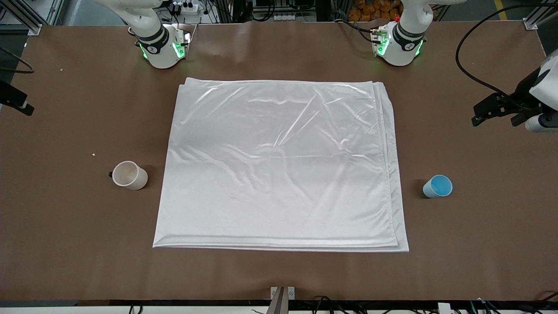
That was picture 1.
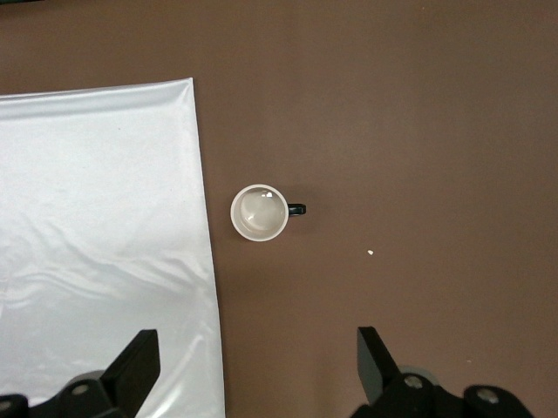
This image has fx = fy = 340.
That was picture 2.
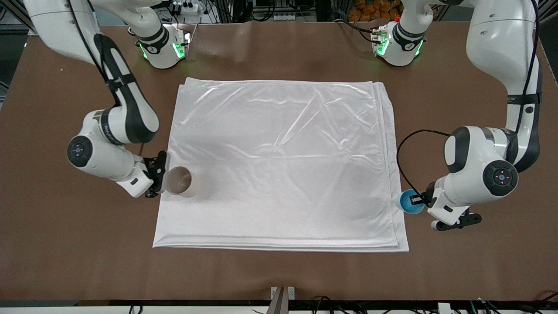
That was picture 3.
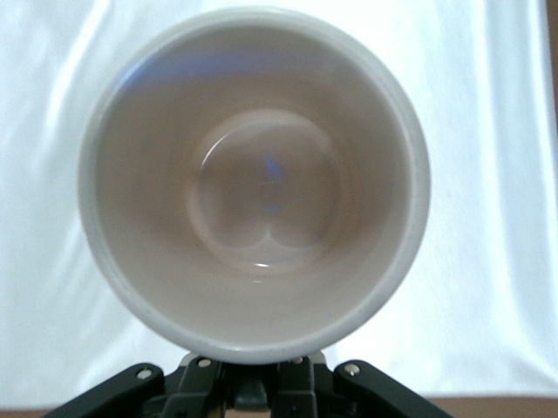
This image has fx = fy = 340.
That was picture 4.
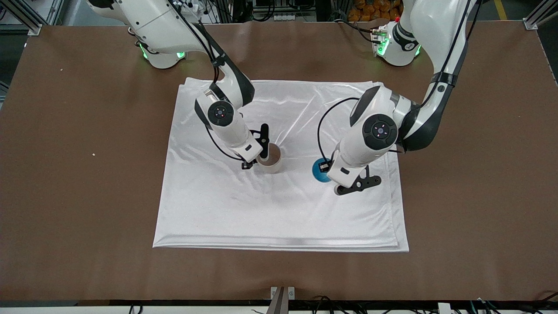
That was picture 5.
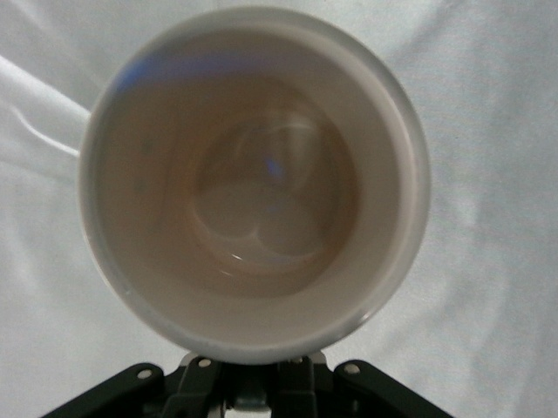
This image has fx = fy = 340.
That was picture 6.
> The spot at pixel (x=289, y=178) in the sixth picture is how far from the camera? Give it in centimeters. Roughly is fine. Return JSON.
{"result_cm": 17}
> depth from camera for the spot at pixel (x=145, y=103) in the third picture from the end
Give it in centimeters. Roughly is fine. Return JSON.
{"result_cm": 11}
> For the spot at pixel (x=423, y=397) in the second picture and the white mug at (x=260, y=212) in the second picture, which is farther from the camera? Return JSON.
{"result": "white mug at (x=260, y=212) in the second picture"}
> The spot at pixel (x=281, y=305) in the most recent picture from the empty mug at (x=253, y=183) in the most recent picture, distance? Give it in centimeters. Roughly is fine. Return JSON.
{"result_cm": 8}
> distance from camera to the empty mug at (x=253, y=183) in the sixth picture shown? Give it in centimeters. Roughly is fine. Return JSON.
{"result_cm": 17}
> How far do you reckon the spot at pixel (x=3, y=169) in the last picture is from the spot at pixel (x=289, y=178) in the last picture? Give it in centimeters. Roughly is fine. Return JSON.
{"result_cm": 16}
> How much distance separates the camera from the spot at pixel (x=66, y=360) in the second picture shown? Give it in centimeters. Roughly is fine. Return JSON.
{"result_cm": 67}
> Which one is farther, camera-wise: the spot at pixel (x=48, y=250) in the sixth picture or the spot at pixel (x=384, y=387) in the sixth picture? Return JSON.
{"result": "spot at pixel (x=48, y=250) in the sixth picture"}
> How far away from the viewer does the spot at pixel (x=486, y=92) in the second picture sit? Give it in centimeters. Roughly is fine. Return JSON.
{"result_cm": 61}
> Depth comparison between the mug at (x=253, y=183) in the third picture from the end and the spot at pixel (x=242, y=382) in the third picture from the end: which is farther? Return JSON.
{"result": "mug at (x=253, y=183) in the third picture from the end"}
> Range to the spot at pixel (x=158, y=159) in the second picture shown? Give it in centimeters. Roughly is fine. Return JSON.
{"result_cm": 63}
